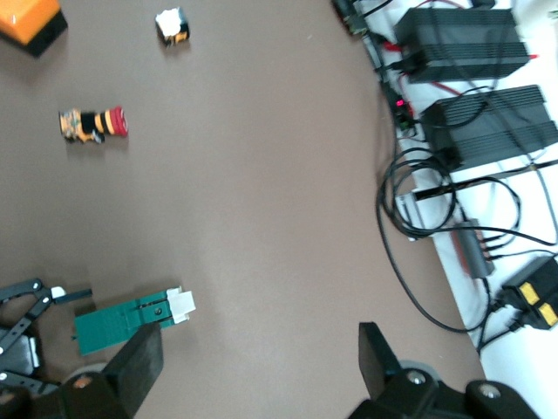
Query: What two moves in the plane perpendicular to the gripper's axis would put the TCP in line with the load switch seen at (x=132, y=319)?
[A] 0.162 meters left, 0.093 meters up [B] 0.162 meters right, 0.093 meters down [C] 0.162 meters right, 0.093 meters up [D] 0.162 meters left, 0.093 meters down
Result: [D]
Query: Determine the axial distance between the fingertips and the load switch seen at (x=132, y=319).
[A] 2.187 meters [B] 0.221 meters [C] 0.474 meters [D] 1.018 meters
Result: [B]
